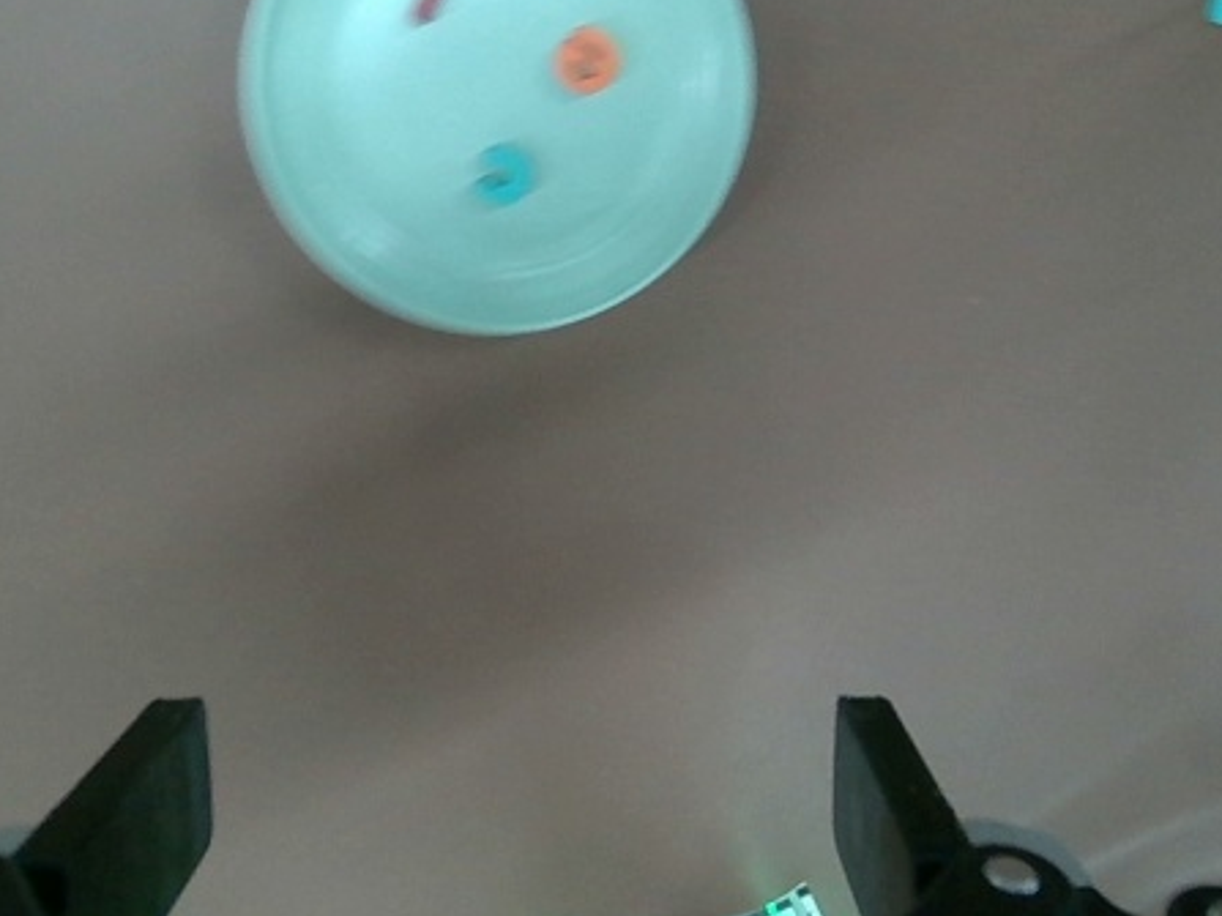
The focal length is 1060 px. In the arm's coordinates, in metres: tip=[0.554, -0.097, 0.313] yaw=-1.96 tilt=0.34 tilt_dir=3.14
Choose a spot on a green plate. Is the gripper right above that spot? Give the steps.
Green plate: at (471, 195)
Where the gripper would land: (469, 186)
Offset right in the image ~ 0.001 m
Offset up in the image ~ -0.004 m
Image right, in the arm's axes = (cos(yaw), sin(yaw)) = (cos(-1.96), sin(-1.96)) = (-0.379, -0.925)
Image up, in the arm's axes = (-sin(yaw), cos(yaw)) = (0.925, -0.379)
Move = offset right * image right + offset up * image up = 0.001 * (-0.379, -0.925) + (-0.004) * (0.925, -0.379) = (-0.004, 0.001) m
Goal = tip + move = (0.554, -0.097) + (-0.004, 0.001) = (0.550, -0.096) m
Length of the move = sqrt((-0.004)**2 + 0.001**2) = 0.004 m
Lined up (within 0.02 m)? 0.004 < 0.02, so yes
